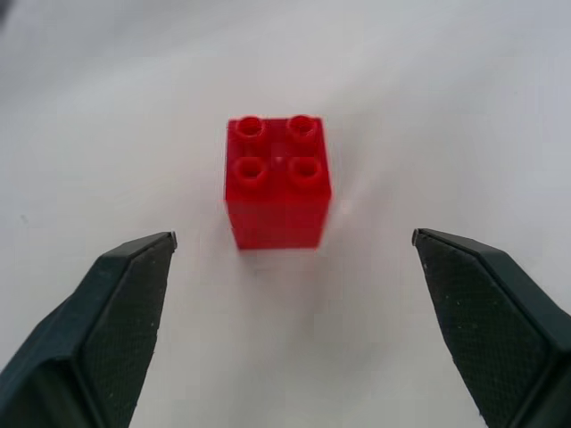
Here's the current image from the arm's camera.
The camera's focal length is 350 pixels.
> I'm about to grab the red cube. How wide is it?
In reality, the red cube is 3.3 cm wide.
> Let me know the length of the red cube.
Physically, the red cube is about 4.9 cm in length.
